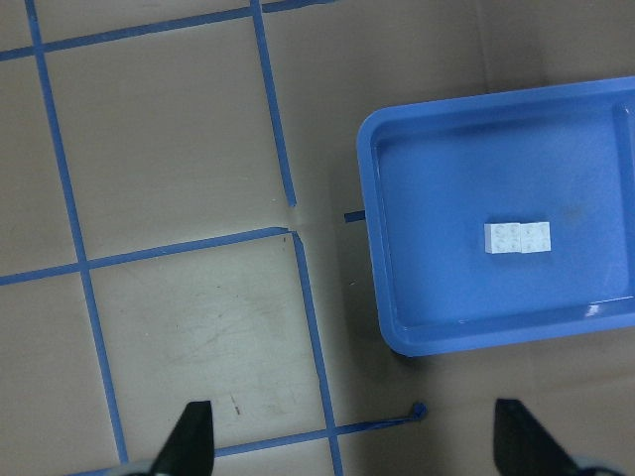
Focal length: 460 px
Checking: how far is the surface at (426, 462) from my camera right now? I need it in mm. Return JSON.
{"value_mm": 532}
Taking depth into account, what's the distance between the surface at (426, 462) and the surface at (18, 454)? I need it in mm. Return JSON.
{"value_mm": 467}
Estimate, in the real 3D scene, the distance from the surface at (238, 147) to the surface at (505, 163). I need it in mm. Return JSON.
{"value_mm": 296}
